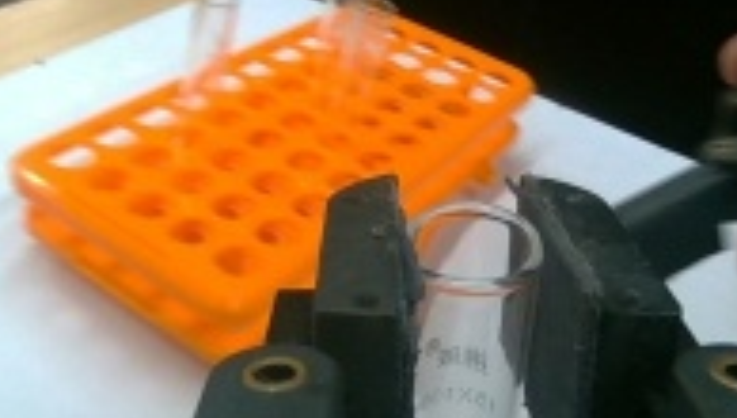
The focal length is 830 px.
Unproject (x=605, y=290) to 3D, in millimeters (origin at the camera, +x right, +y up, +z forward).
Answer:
(23, -8, 81)

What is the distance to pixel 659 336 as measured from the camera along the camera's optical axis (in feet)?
0.255

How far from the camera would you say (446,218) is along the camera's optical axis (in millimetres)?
99

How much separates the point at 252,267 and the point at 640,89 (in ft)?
2.986

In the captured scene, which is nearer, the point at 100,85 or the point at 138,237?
the point at 138,237

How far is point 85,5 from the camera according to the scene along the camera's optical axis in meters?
0.580

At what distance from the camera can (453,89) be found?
1.378 feet

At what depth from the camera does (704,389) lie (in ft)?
0.231

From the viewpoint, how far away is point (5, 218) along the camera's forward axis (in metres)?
0.367

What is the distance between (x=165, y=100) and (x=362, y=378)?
1.025 ft

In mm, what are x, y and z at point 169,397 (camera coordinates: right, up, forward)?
(-74, -70, 305)

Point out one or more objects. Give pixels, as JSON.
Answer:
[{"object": "clear glass test tube", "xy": [465, 408]}]

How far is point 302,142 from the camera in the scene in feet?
1.188

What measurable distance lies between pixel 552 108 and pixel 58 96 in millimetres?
292

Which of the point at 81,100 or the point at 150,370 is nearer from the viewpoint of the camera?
the point at 150,370

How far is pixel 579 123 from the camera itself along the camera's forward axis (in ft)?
1.663

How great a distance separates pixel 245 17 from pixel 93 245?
26.9cm

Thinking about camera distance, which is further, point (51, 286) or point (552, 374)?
point (51, 286)
